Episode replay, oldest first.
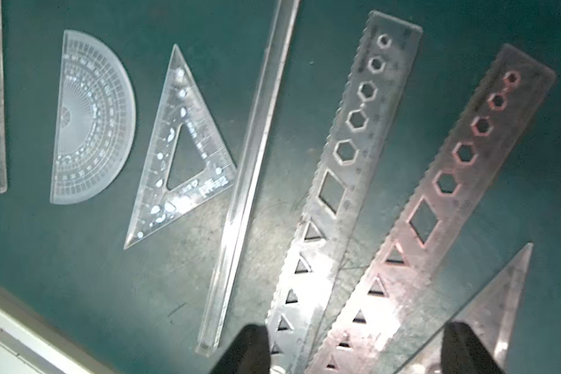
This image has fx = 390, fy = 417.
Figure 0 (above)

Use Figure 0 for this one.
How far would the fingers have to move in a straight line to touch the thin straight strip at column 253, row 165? 15.8 centimetres.
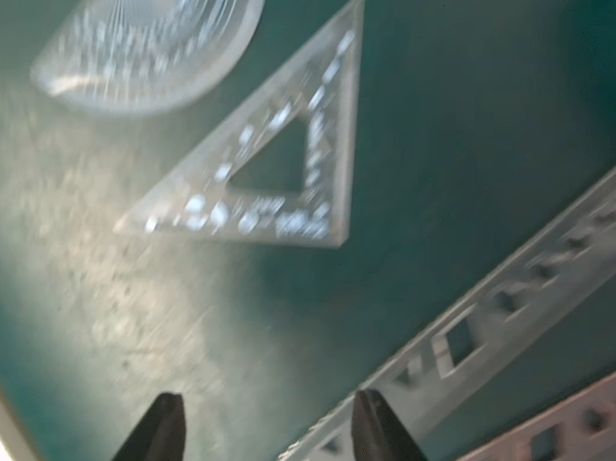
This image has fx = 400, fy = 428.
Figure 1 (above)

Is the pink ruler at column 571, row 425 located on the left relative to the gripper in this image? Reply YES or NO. NO.
